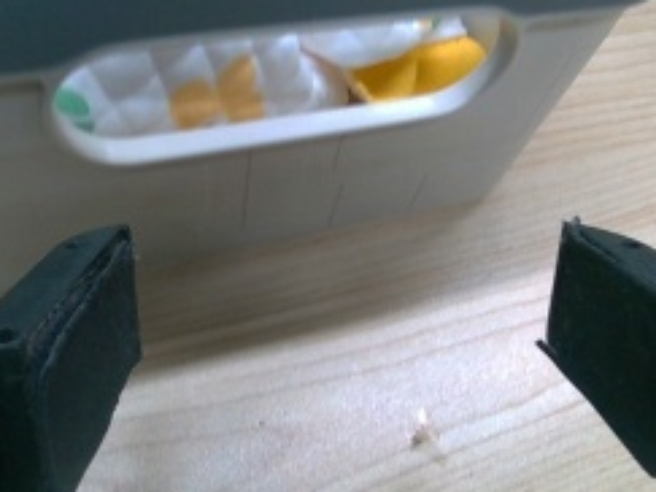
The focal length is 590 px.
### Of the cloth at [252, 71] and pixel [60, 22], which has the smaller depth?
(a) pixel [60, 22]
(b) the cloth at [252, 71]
a

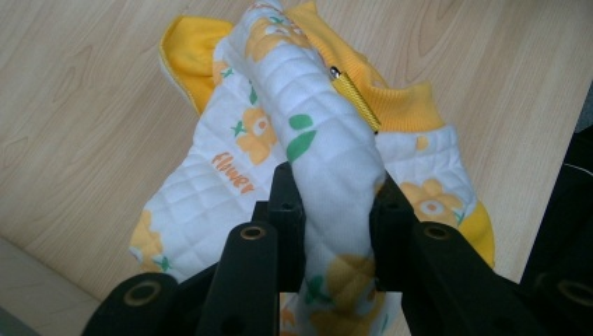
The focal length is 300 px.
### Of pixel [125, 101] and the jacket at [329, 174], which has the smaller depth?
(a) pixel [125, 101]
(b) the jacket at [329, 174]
b

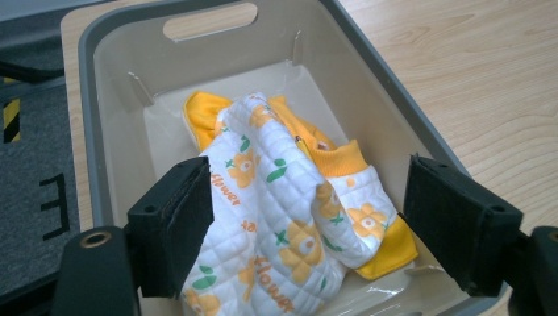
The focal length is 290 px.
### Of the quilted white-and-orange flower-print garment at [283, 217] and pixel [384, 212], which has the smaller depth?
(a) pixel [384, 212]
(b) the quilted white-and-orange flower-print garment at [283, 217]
b

